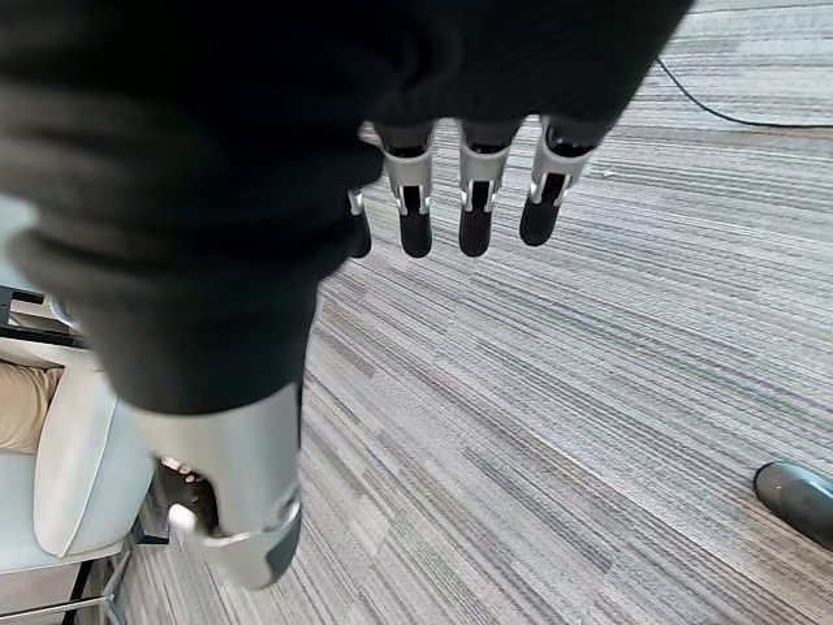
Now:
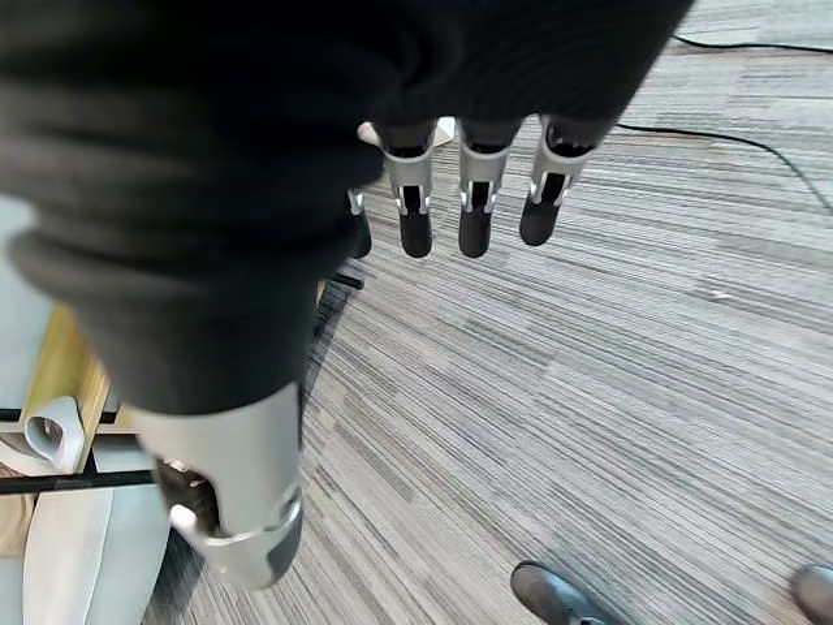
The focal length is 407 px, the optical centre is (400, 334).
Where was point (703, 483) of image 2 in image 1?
[584, 315]
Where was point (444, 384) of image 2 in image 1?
[402, 278]
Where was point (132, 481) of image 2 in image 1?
hidden
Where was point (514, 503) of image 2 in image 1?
[449, 359]
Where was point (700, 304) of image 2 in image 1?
[594, 181]
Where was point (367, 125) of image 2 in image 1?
on the gripper
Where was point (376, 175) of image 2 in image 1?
on the gripper
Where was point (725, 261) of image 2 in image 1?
[614, 146]
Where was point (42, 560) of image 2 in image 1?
[51, 448]
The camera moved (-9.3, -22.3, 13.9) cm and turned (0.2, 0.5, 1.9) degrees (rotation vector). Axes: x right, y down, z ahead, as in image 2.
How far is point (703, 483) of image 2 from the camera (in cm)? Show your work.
Match in image 1: (584, 315)
Lens distortion: small
Corrected for the turn = (584, 315) rotated by (-0.2, -0.5, -1.9) degrees = (579, 310)
Disparity in y = 310 − 483 = -173 px
Pixels from centre = 310 − 334 = -24 px
Depth = (focal length × move down − pixels from centre × move ahead) / disparity = (407 × (-22.3) − (-24) × 13.9) / (-173) = (-9076.1 − (-333.6)) / (-173) = -8742.5 / (-173) = 50.5 cm
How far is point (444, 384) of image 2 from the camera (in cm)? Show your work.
Match in image 1: (402, 278)
Lens distortion: small
Corrected for the turn = (402, 278) rotated by (-0.2, -0.5, -1.9) degrees = (397, 279)
Disparity in y = 279 − 384 = -105 px
Pixels from centre = 279 − 334 = -55 px
Depth = (focal length × move down − pixels from centre × move ahead) / disparity = (407 × (-22.3) − (-55) × 13.9) / (-105) = (-9076.1 − (-764.5)) / (-105) = -8311.6 / (-105) = 79.2 cm
